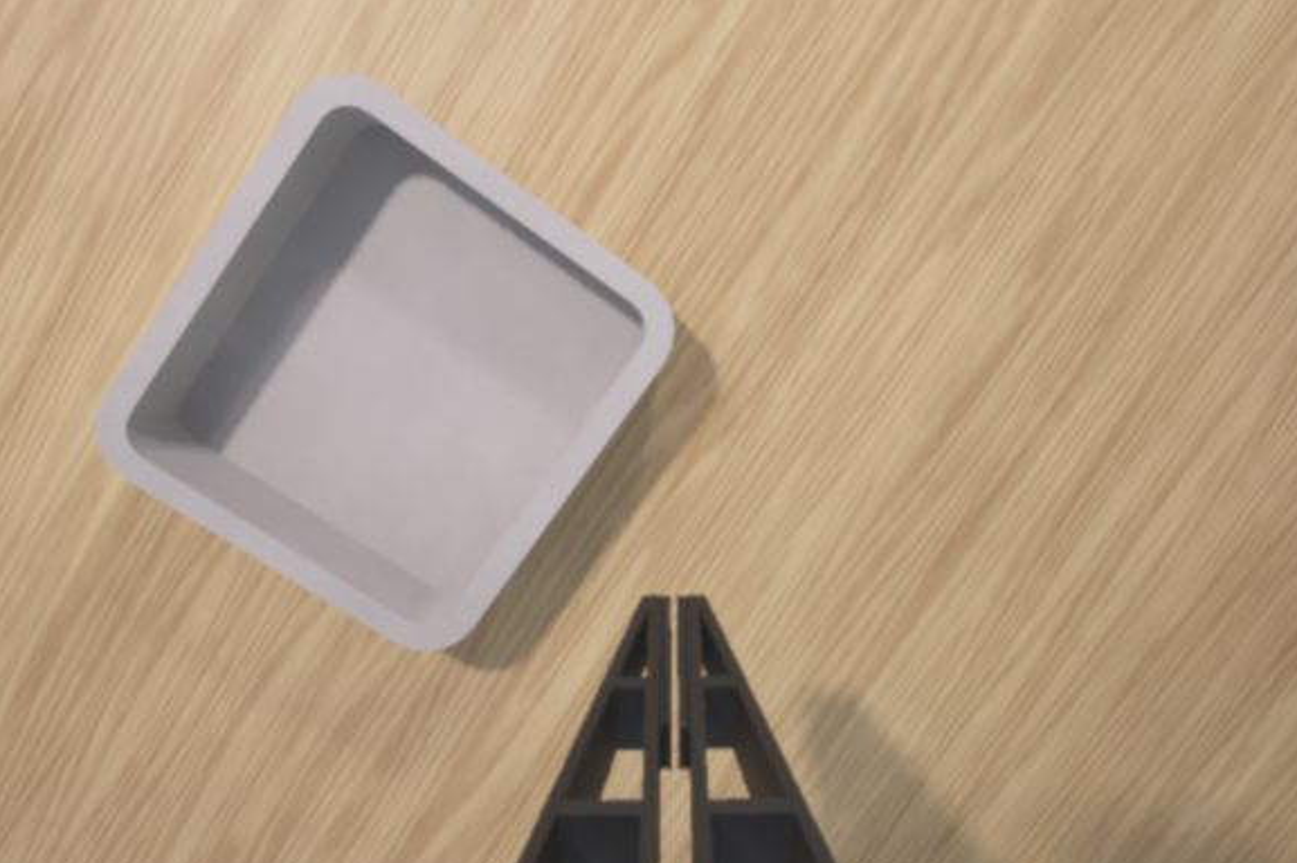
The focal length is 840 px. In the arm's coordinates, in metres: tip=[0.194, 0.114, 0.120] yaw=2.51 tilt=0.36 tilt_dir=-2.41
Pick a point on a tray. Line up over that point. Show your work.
Tray: at (383, 367)
Where the gripper would land: (648, 487)
Gap right in the image ≈ -0.074 m
Gap up in the image ≈ 0.037 m
Image right, in the arm's axes = (cos(yaw), sin(yaw)) = (cos(2.51), sin(2.51)) = (-0.807, 0.590)
Image up, in the arm's axes = (-sin(yaw), cos(yaw)) = (-0.590, -0.807)
Move = gap right × image right + gap up × image up = -0.074 × (-0.807, 0.590) + 0.037 × (-0.590, -0.807) = (0.038, -0.074) m
Goal = tip + move = (0.194, 0.114) + (0.038, -0.074) = (0.232, 0.040) m
Distance to move = √(0.038² + (-0.074)²) = 0.083 m
Lined up to begin with (within 0.02 m)? 0.083 ≥ 0.02, so no
